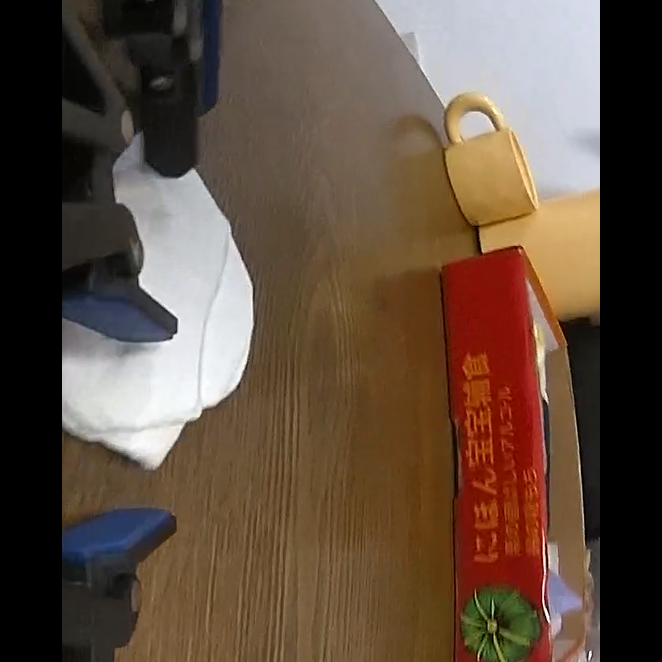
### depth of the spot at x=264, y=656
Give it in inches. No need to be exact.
8 in or so.

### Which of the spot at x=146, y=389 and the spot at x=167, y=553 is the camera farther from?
The farther one is the spot at x=167, y=553.

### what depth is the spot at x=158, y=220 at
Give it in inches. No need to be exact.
That's 7 in.

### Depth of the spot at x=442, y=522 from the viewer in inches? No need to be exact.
15 in or so.

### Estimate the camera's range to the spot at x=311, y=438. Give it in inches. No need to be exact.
Around 10 in.

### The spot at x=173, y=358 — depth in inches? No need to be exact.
Around 6 in.

